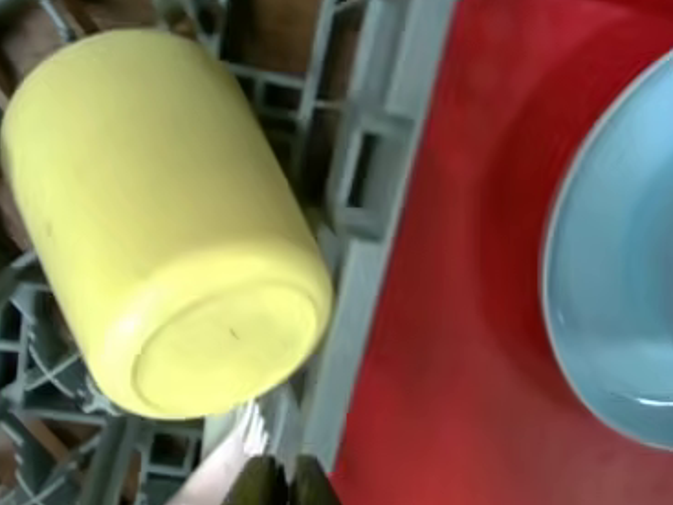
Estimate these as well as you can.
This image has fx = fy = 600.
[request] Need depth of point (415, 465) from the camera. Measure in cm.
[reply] ~27.2 centimeters
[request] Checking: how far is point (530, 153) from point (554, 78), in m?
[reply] ~0.029 meters
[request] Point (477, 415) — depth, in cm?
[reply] ~27.2 centimeters
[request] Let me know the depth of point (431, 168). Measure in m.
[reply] ~0.240 meters
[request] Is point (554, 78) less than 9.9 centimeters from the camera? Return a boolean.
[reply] false
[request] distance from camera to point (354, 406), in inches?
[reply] ~10.2 inches
